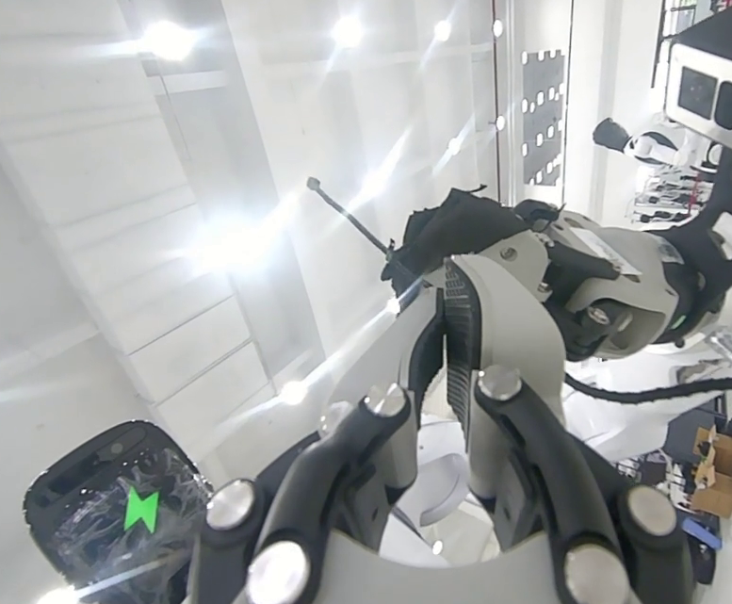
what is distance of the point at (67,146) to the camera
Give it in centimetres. 416.7 cm
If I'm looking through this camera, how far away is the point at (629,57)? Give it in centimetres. 640.5 cm
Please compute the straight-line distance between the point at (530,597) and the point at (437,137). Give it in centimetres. 795.5 cm
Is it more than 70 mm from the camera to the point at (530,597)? No
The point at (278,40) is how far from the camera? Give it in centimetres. 500.5 cm
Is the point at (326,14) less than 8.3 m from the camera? Yes
